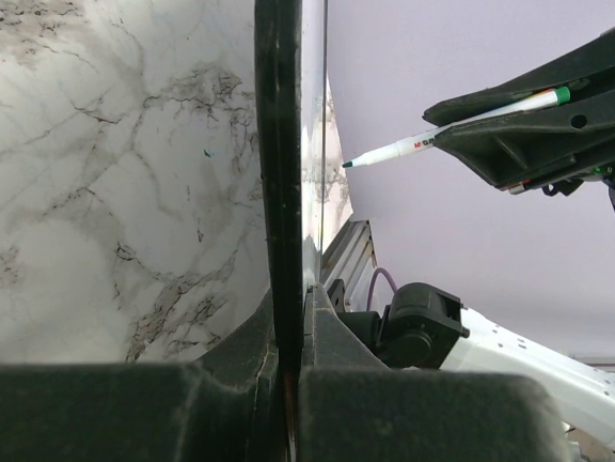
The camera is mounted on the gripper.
[request] Which has more distance from the camera: the surface at (535,41) or the surface at (309,329)?
[reply] the surface at (535,41)
[request] Which has more distance from the camera: the surface at (146,282) or the surface at (500,56)?
[reply] the surface at (500,56)
[request] Which has more distance from the camera: the surface at (111,150) or the surface at (289,105)?
[reply] the surface at (111,150)
[request] what is distance of the surface at (72,404) to the camera
[centimetres]
[reply] approximately 3.2 centimeters
[request] How far are the surface at (309,329) and the surface at (535,41) from each other in centimetres?
[reply] approximately 64.8 centimeters
[request] Taking depth into account, what's the distance between the surface at (289,105) and the surface at (111,150) in centimetres?
[reply] approximately 18.2 centimeters
